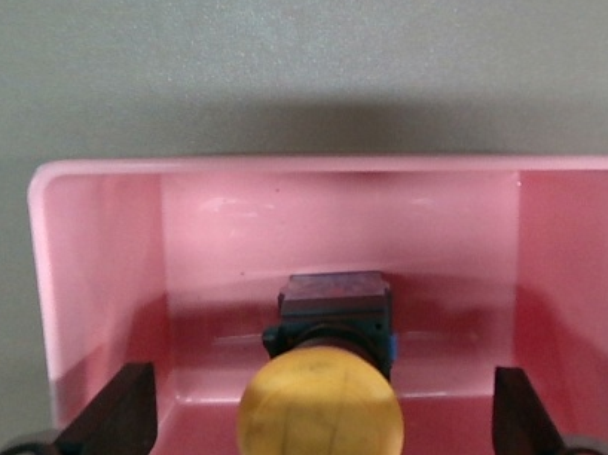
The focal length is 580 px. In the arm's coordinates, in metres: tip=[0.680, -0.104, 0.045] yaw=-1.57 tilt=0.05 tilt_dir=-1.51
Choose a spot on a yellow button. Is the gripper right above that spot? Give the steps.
Yellow button: at (320, 414)
Spot straight below the gripper: (330, 381)
Gap right in the picture ~ -0.002 m
Gap up in the picture ~ 0.011 m (as if seen from straight overhead; perspective puts the point's pixel below the landing spot)
Picture right, in the arm's axes = (cos(yaw), sin(yaw)) = (cos(-1.57), sin(-1.57)) = (0.001, -1.000)
Picture up, in the arm's axes = (-sin(yaw), cos(yaw)) = (1.000, 0.001)
Move = gap right * picture right + gap up * picture up = -0.002 * (0.001, -1.000) + 0.011 * (1.000, 0.001) = (0.011, 0.002) m
New position = tip + move = (0.680, -0.104) + (0.011, 0.002) = (0.691, -0.102) m
Length of the move = sqrt(0.011**2 + 0.002**2) = 0.011 m
Lined up (within 0.02 m)? 0.011 < 0.02, so yes
